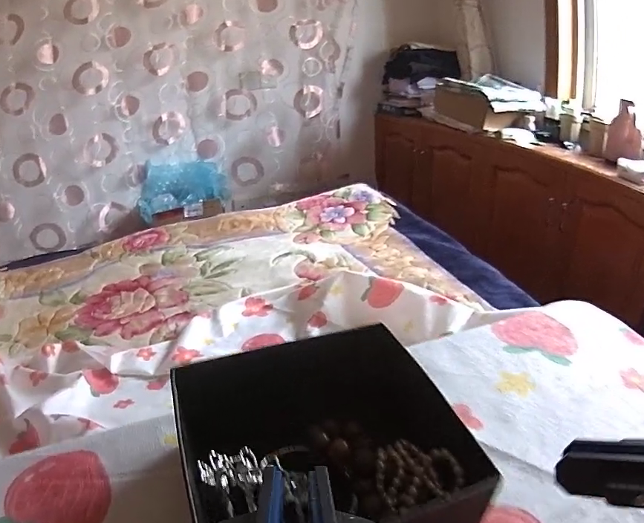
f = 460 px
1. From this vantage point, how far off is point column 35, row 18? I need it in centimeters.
About 140.6 centimeters
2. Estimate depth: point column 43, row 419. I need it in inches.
About 21.9 inches
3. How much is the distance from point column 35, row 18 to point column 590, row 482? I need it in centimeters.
About 209.9 centimeters
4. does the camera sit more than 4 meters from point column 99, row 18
No
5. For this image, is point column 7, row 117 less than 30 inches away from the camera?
No
